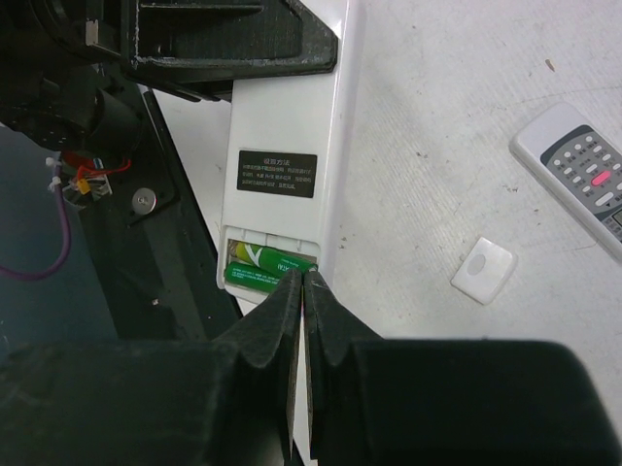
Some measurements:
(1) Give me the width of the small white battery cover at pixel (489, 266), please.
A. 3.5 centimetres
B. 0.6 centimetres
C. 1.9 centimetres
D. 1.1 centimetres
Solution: A
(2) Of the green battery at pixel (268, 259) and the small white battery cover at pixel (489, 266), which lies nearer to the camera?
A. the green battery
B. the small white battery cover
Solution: A
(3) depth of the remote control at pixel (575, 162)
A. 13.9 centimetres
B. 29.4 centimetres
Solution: B
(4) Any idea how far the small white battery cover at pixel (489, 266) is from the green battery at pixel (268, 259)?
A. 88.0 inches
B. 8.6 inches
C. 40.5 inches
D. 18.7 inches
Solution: B
